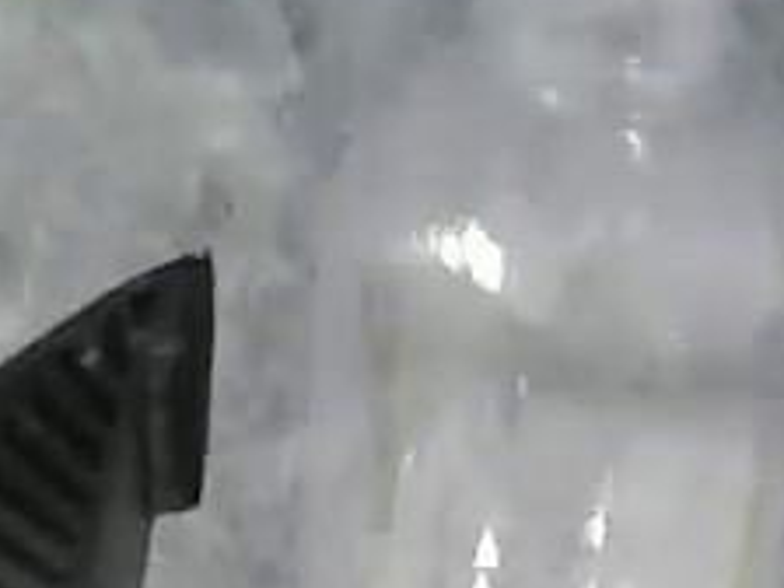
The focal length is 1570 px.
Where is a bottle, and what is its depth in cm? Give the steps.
Position in the image: (565, 236)
Opposite edges: (321, 366), (783, 375)
Apparent span = sqrt((783 - 321)^2 + (375 - 366)^2) = 462 px
True span ≈ 4.6 cm
Distance = focal length * true span / apparent span = 1570 * 4.6 / 462 = 15.6 cm
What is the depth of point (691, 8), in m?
0.139
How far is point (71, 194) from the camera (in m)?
0.149
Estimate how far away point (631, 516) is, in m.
0.160
